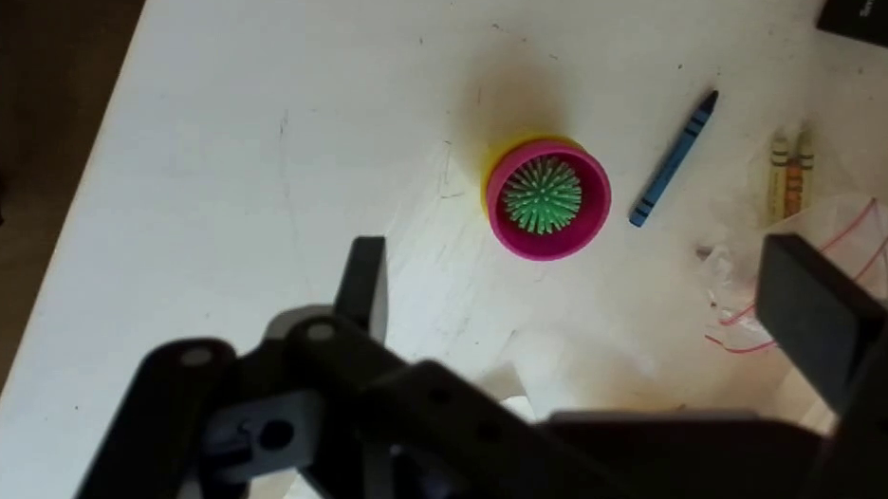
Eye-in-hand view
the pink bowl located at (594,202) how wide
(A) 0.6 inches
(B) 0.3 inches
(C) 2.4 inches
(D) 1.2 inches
C
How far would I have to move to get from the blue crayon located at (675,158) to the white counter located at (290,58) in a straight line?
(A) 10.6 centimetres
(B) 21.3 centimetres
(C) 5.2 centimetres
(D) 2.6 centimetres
B
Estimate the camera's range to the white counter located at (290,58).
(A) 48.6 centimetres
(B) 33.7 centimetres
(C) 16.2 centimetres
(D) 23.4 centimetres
B
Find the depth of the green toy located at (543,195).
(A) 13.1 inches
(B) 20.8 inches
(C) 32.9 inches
A
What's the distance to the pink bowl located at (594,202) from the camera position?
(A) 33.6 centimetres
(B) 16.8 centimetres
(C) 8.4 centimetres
A
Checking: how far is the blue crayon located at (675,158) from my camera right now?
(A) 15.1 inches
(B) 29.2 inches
A
